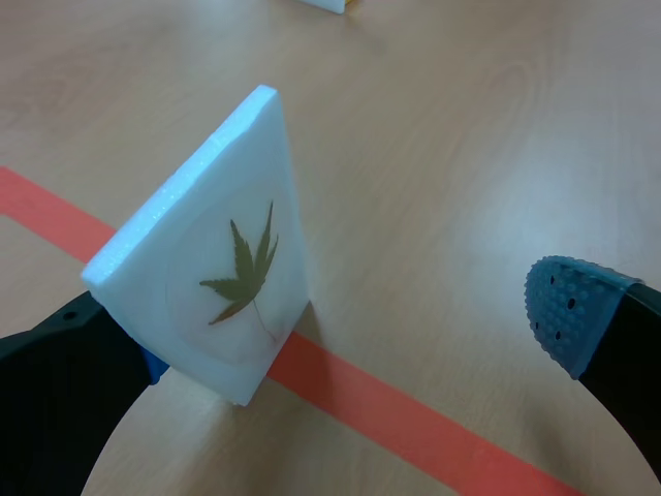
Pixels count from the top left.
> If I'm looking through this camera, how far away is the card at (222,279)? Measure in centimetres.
9.8 centimetres.
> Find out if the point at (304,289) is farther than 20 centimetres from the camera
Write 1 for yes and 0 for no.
0
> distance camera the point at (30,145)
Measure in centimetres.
21.4 centimetres.
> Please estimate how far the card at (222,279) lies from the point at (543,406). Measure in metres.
0.124 metres.
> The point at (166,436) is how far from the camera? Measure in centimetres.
13.6 centimetres.
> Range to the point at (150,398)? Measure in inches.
5.6 inches.
